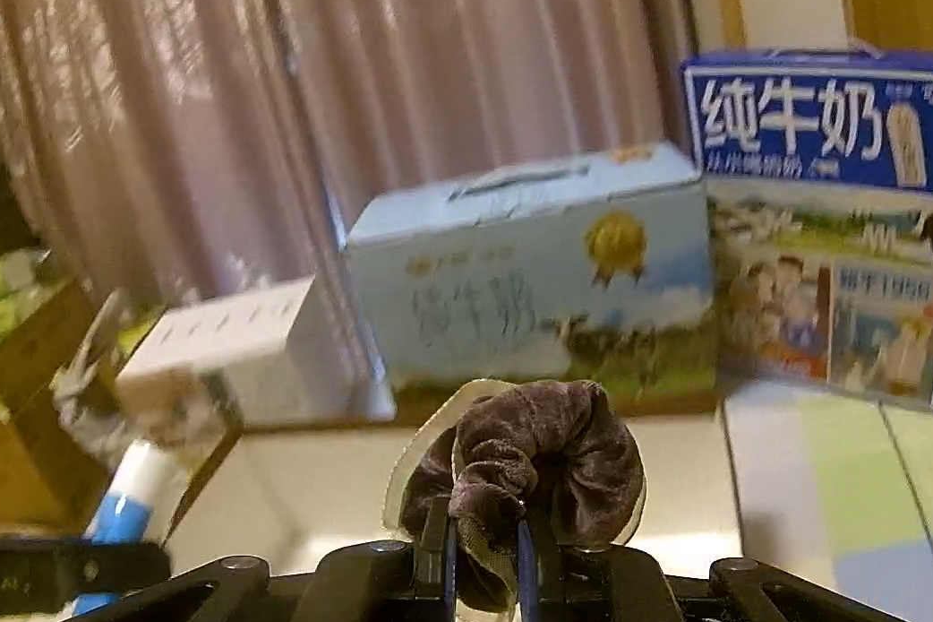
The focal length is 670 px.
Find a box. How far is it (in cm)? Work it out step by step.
Position in the image: (574, 268)
Opposite edges: (362, 301), (710, 266)
Span in pixels = sqrt((710 - 362)^2 + (301 - 266)^2) = 350 px
Physical span: about 27.2 cm
Depth = focal length * physical span / span in pixels = 670 * 27.2 / 350 = 52.1 cm
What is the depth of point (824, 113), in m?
0.423
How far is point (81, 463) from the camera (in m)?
1.168
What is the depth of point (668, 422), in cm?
39.3
